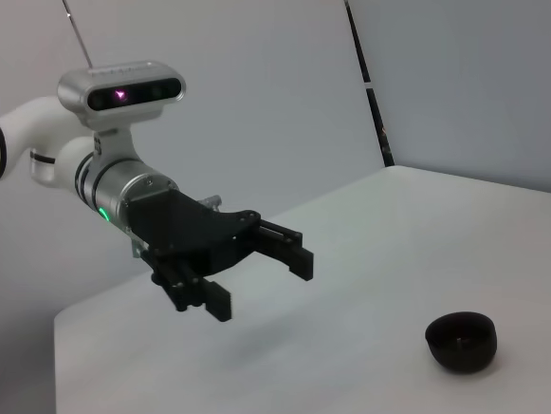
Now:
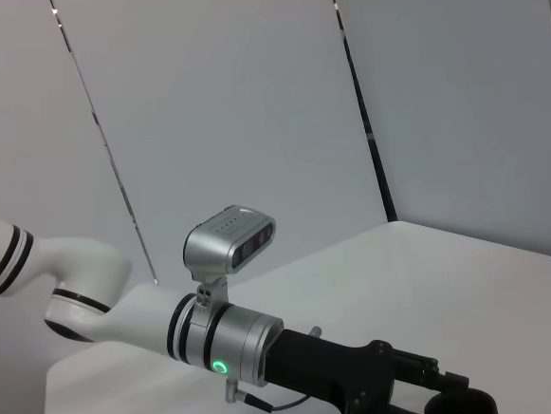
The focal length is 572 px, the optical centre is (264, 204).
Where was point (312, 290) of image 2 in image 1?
[313, 237]
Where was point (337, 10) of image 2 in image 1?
out of view
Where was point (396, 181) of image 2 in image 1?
[394, 130]
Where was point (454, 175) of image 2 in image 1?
[452, 120]
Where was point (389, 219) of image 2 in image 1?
[386, 166]
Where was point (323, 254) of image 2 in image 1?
[323, 204]
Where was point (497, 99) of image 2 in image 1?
[496, 40]
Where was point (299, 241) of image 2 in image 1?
[298, 192]
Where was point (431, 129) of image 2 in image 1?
[430, 74]
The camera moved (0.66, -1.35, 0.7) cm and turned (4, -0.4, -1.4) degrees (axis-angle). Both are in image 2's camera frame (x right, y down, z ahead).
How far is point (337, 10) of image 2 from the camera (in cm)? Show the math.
Match in image 1: out of view, so can't triangulate
Depth by eye ≈ 90.6 cm
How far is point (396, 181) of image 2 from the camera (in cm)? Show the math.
Match in image 1: (394, 130)
Lens distortion: small
With the camera's turn undone = (394, 130) rotated by (-4, 0.4, 1.4) degrees = (399, 173)
Parallax in y = 173 − 181 = -8 px, too small to triangulate
Depth by eye ≈ 97.3 cm
